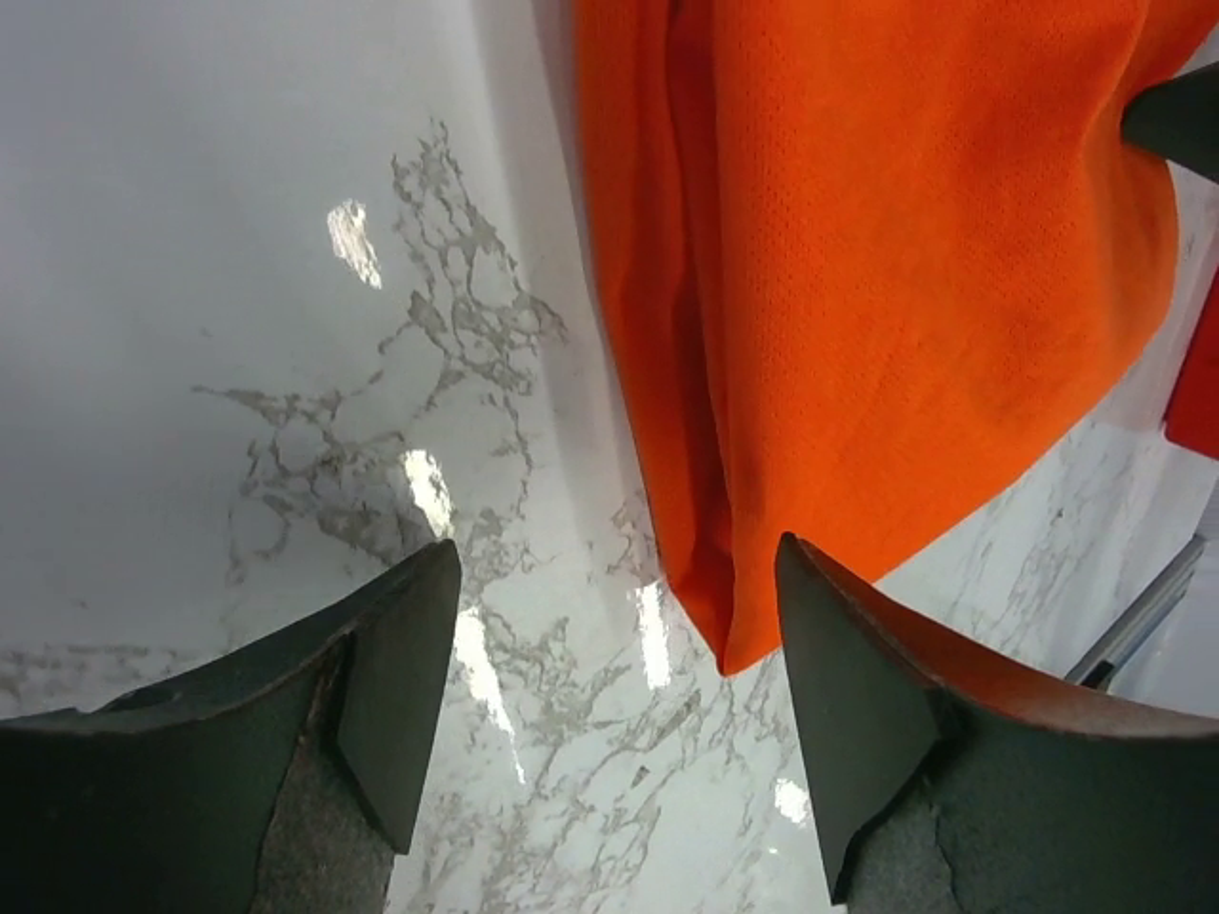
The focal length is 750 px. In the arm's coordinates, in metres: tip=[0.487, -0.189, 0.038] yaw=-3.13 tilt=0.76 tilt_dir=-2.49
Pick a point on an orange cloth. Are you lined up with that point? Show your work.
Orange cloth: pixel (886, 242)
Going straight down, the gripper lands at: (543, 504)
Error right in the image ≈ 0.060 m
Error up in the image ≈ 0.055 m
Image right, in the arm's axes = (cos(yaw), sin(yaw)) = (cos(-3.13), sin(-3.13)) = (-1.000, -0.012)
Image up, in the arm's axes = (-sin(yaw), cos(yaw)) = (0.012, -1.000)
Move = error right · image right + error up · image up = 0.060 · (-1.000, -0.012) + 0.055 · (0.012, -1.000) = (-0.059, -0.056) m
New position = tip + move = (0.487, -0.189) + (-0.059, -0.056) = (0.428, -0.245) m
Distance to move = √((-0.059)² + (-0.056)²) = 0.081 m
Lined up (within 0.02 m)? 0.081 ≥ 0.02, so no
